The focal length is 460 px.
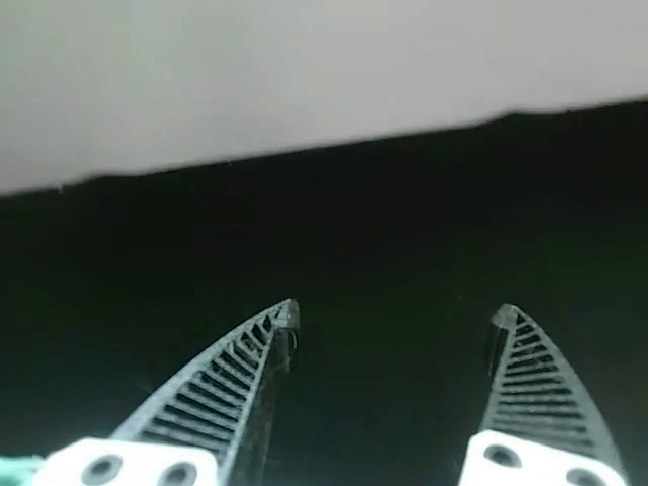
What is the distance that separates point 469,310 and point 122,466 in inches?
11.06

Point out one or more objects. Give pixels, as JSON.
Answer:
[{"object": "black counter", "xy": [405, 204]}]

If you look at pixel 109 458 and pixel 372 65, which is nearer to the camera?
pixel 109 458

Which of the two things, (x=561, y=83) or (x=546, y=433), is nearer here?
(x=546, y=433)

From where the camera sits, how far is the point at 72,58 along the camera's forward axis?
1.007 feet

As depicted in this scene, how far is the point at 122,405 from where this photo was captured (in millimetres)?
346

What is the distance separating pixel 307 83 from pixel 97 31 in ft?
0.457

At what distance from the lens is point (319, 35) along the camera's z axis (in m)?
0.300

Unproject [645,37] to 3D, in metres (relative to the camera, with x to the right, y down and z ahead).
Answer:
(0.216, -0.131, 0.302)

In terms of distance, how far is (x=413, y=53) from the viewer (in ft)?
1.029

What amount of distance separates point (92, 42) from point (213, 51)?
0.075 m

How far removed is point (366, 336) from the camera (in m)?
0.328

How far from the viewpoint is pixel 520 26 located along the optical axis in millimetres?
296

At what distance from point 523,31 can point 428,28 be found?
0.206 feet

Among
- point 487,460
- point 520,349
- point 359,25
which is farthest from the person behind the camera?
point 359,25

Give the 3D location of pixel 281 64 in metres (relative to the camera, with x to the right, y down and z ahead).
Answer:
(-0.026, -0.119, 0.320)

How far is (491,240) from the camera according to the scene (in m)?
0.340

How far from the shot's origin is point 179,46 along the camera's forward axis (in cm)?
30.4
